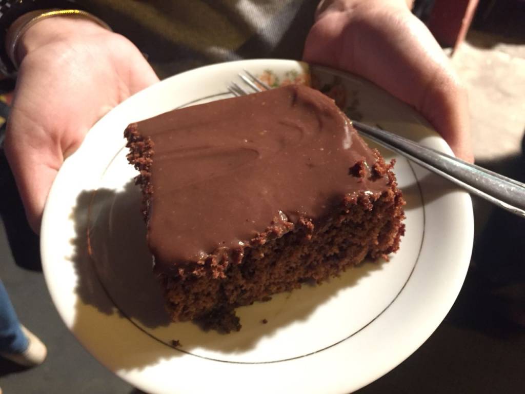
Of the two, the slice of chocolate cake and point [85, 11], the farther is point [85, 11].
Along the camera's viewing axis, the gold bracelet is 38.1 cm out.
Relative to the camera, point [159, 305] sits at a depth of 29.0 cm.
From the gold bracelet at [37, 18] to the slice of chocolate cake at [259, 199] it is 19.4 cm.
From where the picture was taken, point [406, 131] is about 32.5 cm away.
